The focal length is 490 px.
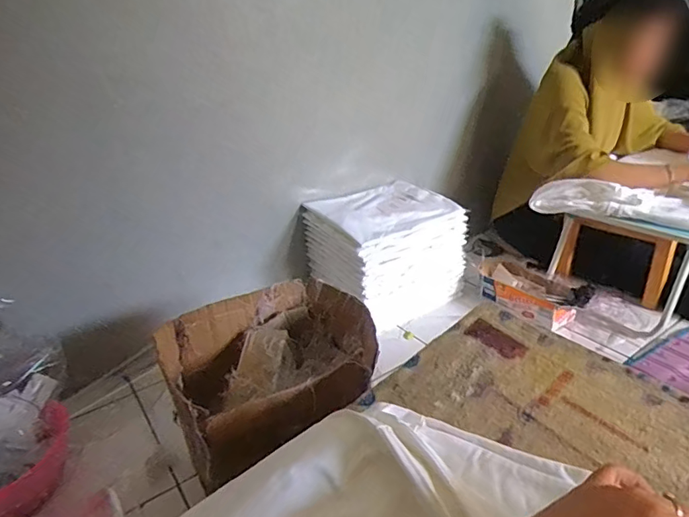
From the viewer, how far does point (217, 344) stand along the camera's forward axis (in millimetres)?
837

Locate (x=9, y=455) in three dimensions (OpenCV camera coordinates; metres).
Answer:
(-0.575, 0.339, 0.837)

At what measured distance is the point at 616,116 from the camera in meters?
1.369

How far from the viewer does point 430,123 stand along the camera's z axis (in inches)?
58.22

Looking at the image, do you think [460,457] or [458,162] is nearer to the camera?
[460,457]

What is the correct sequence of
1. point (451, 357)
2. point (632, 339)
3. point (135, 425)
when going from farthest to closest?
point (632, 339) → point (135, 425) → point (451, 357)

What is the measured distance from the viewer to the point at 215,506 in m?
0.465

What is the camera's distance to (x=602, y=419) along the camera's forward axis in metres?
0.463

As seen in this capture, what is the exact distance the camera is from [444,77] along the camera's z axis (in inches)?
56.29

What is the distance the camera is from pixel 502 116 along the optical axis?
62.33 inches

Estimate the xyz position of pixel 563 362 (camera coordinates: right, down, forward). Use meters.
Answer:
(0.237, 0.112, 0.526)

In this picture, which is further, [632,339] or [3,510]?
[632,339]

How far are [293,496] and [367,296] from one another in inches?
28.95

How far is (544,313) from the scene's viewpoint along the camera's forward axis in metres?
1.185

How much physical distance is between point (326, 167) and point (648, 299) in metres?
0.902

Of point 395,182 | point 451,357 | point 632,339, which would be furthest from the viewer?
point 395,182

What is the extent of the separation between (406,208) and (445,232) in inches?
4.57

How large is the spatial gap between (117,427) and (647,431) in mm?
907

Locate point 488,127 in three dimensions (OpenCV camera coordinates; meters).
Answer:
(0.471, -0.425, 1.588)

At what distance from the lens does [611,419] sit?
460mm

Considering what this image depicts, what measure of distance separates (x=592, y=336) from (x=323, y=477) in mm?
926

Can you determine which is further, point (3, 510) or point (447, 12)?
point (447, 12)

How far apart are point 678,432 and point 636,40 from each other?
105.9cm
